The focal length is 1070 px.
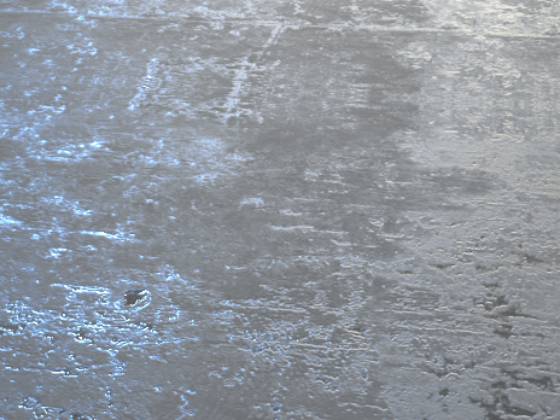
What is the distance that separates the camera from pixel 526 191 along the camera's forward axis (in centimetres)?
252

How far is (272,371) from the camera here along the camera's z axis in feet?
6.91

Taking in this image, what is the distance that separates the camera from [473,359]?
2115 millimetres

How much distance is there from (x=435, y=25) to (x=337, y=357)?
135 centimetres

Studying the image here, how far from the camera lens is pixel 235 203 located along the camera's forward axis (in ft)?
8.25

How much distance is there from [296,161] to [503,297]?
0.65m

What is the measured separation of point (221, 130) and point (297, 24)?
58cm

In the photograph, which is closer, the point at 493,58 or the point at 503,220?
the point at 503,220

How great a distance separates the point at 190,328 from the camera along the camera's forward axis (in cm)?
220

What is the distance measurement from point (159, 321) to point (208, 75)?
3.13ft

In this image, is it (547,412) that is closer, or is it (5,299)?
(547,412)

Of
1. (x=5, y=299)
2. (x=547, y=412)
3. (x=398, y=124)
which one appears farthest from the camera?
(x=398, y=124)

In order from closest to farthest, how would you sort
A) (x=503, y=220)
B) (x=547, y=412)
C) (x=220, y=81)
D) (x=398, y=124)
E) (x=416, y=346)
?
1. (x=547, y=412)
2. (x=416, y=346)
3. (x=503, y=220)
4. (x=398, y=124)
5. (x=220, y=81)

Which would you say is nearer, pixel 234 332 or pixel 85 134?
pixel 234 332

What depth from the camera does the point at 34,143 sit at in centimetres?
273

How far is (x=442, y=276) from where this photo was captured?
7.54 ft

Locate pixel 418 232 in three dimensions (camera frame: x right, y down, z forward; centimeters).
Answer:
(31, 5, 242)

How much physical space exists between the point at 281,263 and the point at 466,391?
0.51 m

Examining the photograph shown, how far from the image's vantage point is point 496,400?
2.03 meters

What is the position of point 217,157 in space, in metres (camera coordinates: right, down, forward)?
(-0.15, -0.13, 2.66)

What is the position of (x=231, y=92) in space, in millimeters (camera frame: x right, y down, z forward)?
(-133, -319, 2887)

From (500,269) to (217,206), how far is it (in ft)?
2.18

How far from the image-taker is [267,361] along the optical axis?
2127mm
